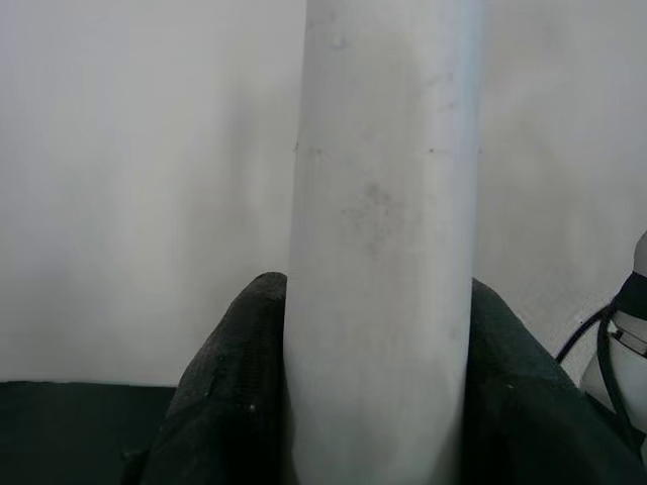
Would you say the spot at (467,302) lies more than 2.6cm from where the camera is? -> yes
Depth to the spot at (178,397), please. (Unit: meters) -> 0.060m
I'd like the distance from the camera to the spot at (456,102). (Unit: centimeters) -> 6.1cm
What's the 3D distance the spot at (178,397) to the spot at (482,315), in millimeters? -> 50mm
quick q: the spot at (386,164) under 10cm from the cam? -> yes
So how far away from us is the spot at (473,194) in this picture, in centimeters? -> 6.4cm
